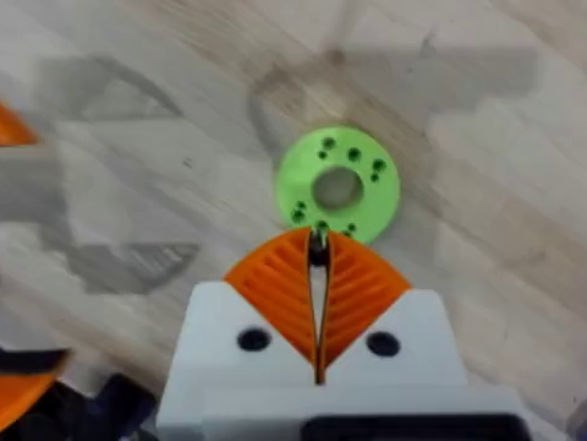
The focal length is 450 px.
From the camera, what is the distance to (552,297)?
14.04 inches

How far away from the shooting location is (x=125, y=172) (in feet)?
1.14

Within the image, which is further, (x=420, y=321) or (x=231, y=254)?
(x=231, y=254)

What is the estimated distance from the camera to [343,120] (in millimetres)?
322

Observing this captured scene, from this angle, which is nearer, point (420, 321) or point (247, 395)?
point (247, 395)

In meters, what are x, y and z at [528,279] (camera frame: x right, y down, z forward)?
(0.188, 0.047, 0.353)

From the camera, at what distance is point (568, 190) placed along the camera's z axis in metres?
0.33

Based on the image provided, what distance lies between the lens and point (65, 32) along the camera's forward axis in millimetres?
315

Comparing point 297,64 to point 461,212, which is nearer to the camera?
point 297,64

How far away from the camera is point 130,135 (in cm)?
33.7

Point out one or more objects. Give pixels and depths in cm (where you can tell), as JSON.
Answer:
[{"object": "lime-green disc", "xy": [338, 186], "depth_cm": 33.3}, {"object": "thin dark screw", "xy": [321, 241]}]

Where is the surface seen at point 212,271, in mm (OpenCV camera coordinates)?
(-66, 42, 369)

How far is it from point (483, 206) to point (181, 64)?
0.806ft

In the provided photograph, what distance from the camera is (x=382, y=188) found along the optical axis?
0.32 m

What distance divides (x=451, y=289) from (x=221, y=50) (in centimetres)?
25.4

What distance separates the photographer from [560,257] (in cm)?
34.6

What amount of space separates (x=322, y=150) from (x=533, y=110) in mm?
153

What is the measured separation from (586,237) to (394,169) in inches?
6.45
